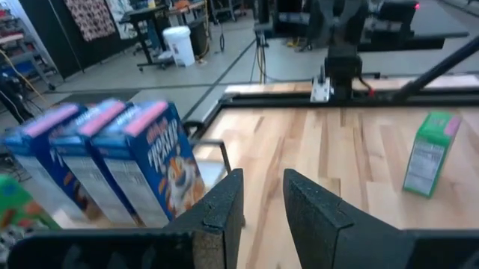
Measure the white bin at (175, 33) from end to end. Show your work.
Real size ≈ 62.8 cm
Edge pixels: (175, 27), (181, 65)
Size in the image = √((181 − 175)² + (65 − 27)²) = 38 px
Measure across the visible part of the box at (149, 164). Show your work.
Real size ≈ 7.7 cm
Edge pixels: (118, 184), (187, 141)
Size in the image = √((187 − 118)² + (184 − 141)²) = 81 px
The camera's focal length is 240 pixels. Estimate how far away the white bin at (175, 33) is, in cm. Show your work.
Depth = focal length × real size ÷ size in the image = 240 × 62.8 ÷ 38 = 396.6 cm
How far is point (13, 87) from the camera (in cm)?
266.0
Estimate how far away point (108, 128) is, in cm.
20.9
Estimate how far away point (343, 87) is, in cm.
65.6
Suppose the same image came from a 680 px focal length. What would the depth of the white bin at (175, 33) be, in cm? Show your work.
Depth = focal length × real size ÷ size in the image = 680 × 62.8 ÷ 38 = 1123.8 cm
